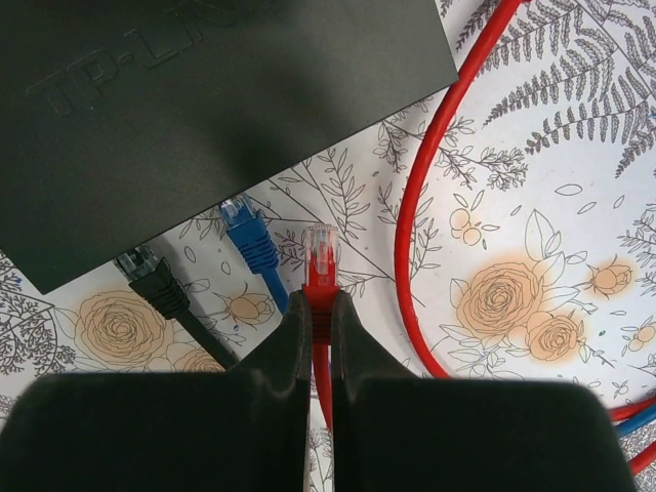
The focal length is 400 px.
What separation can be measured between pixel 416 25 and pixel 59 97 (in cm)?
10.9

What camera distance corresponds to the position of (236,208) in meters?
0.14

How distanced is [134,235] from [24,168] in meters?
0.04

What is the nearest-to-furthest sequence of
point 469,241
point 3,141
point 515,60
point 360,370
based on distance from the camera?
point 360,370, point 3,141, point 515,60, point 469,241

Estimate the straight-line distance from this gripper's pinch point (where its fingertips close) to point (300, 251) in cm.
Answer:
3.0

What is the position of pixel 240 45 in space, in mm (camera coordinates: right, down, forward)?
(-26, -60, 118)

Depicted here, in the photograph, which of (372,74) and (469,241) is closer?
(372,74)

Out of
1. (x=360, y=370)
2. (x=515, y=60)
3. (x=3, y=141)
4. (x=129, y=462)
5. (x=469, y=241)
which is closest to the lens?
(x=129, y=462)

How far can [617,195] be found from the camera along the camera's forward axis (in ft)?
0.58

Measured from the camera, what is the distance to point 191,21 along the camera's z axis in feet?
0.37

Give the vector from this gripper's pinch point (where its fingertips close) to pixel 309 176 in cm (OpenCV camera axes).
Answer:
(-0.6, -4.8, 0.9)

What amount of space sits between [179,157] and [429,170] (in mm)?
95

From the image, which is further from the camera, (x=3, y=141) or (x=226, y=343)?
(x=226, y=343)

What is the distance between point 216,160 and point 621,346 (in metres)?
0.22

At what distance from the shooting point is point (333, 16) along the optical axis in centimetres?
12.0

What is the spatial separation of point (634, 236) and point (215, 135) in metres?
0.19

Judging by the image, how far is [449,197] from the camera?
0.17 metres

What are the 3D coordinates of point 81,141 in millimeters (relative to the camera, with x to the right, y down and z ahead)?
(-75, -33, 121)

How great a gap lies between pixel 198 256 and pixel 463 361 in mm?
138

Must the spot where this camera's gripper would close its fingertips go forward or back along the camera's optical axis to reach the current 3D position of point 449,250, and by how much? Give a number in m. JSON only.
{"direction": "forward", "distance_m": 0.029}

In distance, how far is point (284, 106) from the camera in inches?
4.92

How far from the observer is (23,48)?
0.11 metres

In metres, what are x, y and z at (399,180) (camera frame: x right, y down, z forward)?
(0.029, -0.028, 0.163)

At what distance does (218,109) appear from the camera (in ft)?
0.40

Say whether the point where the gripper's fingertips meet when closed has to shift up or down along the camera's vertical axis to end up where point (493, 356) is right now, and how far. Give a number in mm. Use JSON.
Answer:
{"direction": "down", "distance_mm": 34}

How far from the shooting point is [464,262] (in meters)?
0.18
